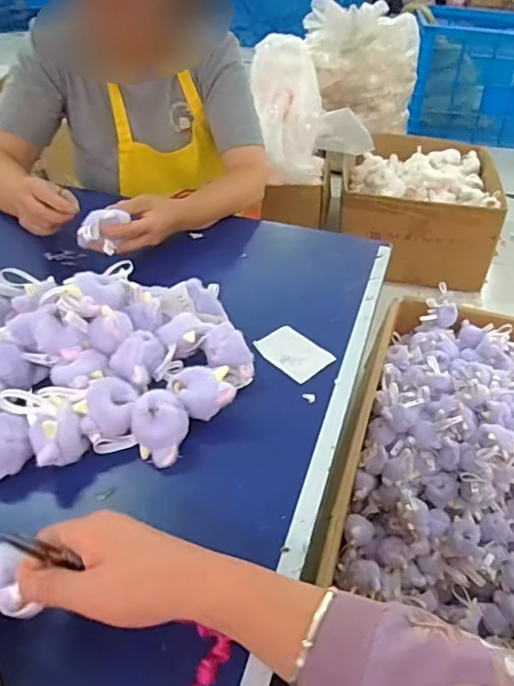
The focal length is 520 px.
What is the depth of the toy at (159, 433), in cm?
49.0
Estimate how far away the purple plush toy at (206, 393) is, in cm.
52.6
